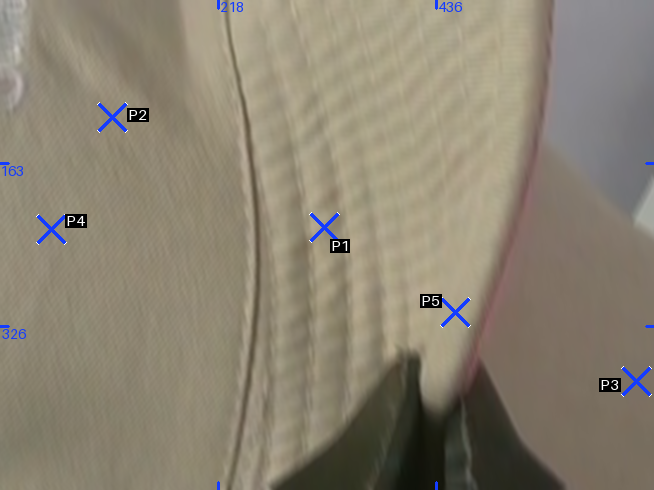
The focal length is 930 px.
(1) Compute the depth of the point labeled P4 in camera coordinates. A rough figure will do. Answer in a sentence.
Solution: I'd estimate 16 centimetres.
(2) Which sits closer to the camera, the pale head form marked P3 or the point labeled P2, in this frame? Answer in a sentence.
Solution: The point labeled P2 is in front.
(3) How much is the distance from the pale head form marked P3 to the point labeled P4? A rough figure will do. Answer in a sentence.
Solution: That's roughly 12 centimetres.
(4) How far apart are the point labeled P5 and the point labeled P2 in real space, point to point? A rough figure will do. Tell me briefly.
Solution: Best guess: 7 centimetres.
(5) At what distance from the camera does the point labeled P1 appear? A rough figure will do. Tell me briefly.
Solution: Depth: 15 centimetres.
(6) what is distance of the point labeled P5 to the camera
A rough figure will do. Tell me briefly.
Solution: Around 13 centimetres.
